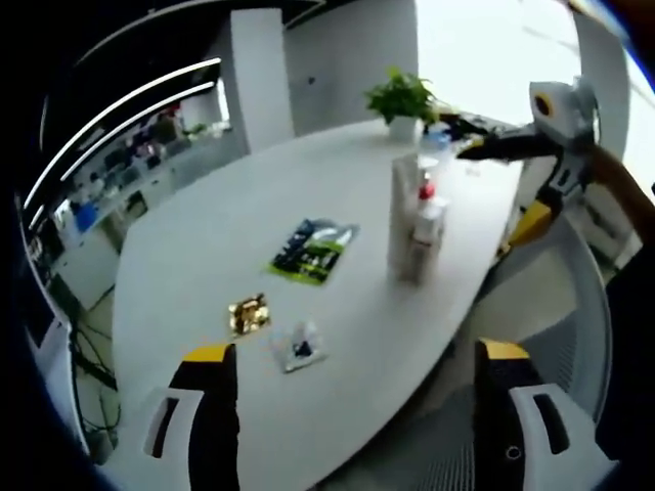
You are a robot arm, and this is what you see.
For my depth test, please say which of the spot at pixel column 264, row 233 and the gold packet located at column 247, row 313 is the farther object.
The spot at pixel column 264, row 233
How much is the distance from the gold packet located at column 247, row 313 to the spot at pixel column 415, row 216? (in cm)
Approximately 27.4cm
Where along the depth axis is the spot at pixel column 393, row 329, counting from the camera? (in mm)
Approximately 264mm
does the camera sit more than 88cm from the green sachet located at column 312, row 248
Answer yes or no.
No
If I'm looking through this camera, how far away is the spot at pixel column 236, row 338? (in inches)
Approximately 10.4in
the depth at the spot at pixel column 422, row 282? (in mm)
Approximately 314mm
